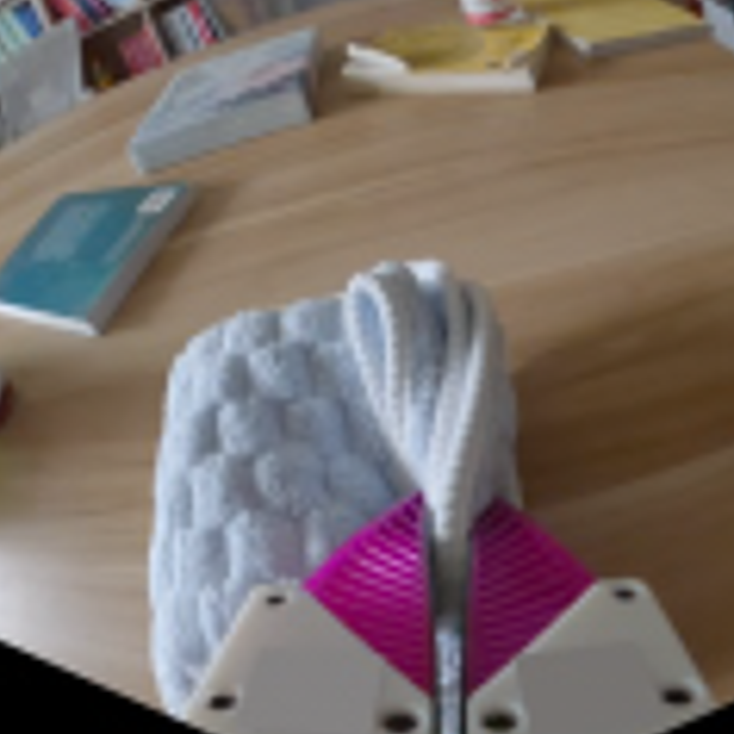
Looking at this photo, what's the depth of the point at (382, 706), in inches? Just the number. 2.9
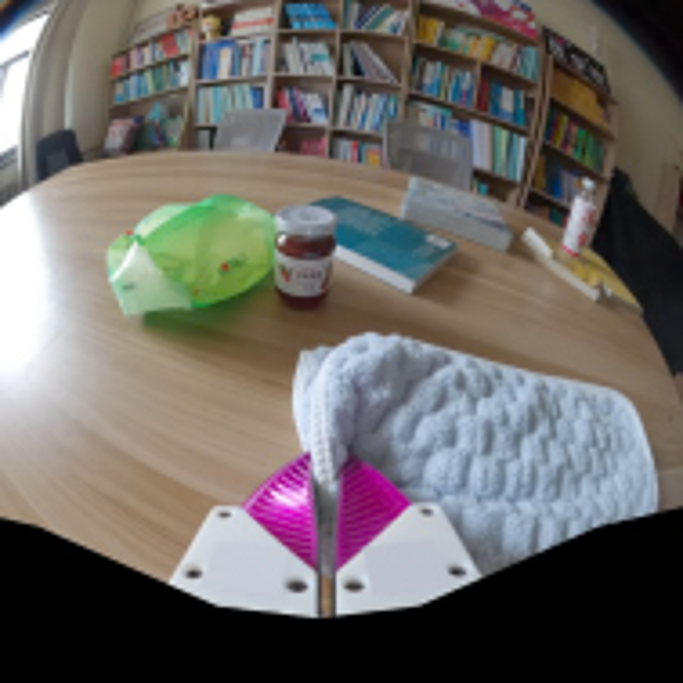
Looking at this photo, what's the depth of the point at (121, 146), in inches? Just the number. 67.5
